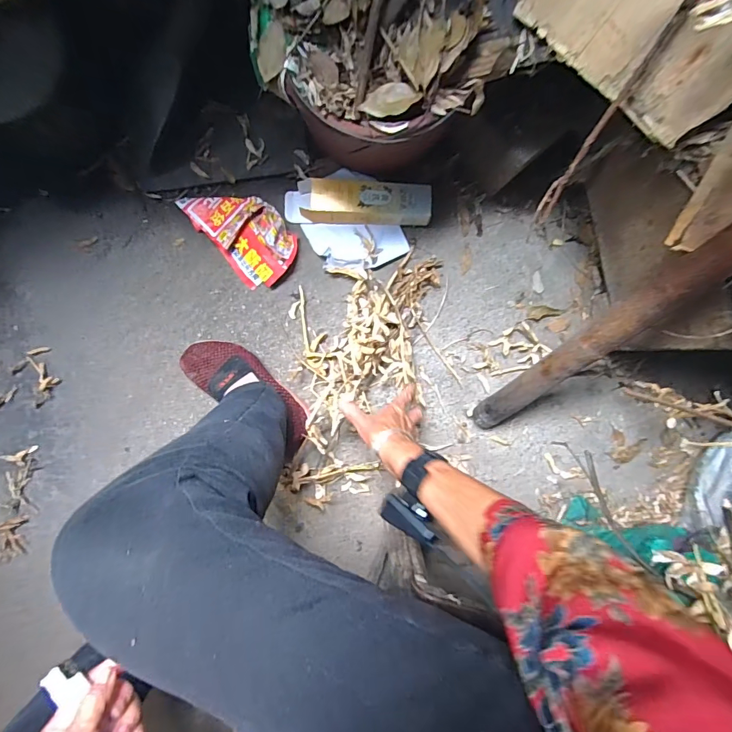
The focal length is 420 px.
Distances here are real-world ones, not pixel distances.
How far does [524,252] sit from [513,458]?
0.36 meters

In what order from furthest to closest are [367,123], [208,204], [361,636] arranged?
[208,204] → [367,123] → [361,636]

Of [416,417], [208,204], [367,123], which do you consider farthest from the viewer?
[208,204]

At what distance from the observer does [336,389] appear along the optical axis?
0.68m

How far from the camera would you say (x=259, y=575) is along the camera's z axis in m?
0.28

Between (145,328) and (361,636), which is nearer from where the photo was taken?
(361,636)

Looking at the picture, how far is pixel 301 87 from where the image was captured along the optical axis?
44.7 centimetres

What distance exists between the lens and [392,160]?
2.264ft

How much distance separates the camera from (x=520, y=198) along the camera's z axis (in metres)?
0.70

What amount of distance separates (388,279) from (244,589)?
54.4cm

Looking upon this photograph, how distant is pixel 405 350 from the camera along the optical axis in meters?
0.68

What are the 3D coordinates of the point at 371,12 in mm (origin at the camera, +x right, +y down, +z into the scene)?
(5, -346, 410)

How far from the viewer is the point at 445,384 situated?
0.72 meters

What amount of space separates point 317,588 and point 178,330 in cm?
54.2

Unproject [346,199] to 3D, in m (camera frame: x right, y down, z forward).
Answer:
(-0.031, -0.265, 0.669)

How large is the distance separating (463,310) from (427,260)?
10.6 centimetres

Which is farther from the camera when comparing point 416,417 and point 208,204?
point 208,204

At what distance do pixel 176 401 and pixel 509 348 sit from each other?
0.57 meters

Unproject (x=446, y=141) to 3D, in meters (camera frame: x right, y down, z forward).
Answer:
(0.127, -0.355, 0.665)

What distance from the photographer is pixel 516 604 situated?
296 millimetres

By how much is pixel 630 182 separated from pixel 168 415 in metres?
0.76

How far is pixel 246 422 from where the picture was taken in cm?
45.3
